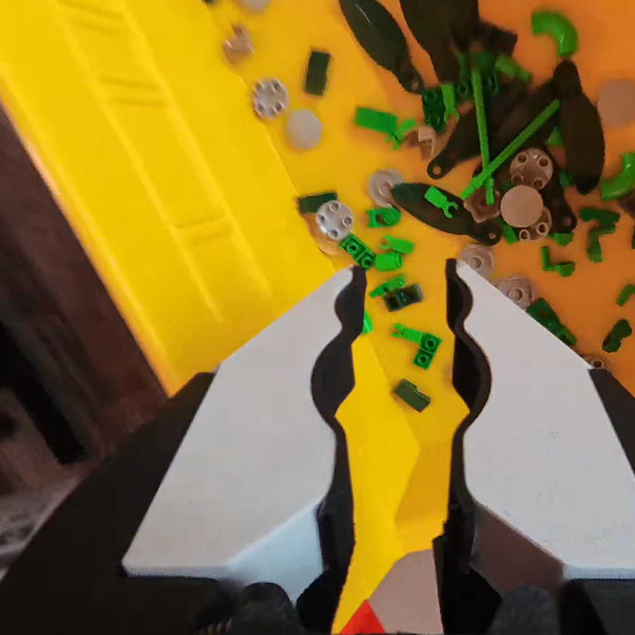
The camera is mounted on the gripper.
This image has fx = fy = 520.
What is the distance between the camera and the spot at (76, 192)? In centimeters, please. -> approx. 15.2 centimeters
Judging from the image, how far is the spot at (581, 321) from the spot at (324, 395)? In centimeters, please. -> approx. 14.7 centimeters
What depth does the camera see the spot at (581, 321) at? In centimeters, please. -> approx. 19.6 centimeters
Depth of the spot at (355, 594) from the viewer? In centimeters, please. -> approx. 18.0 centimeters
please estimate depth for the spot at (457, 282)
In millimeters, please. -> approx. 118 millimeters
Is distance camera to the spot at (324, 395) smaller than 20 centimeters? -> yes
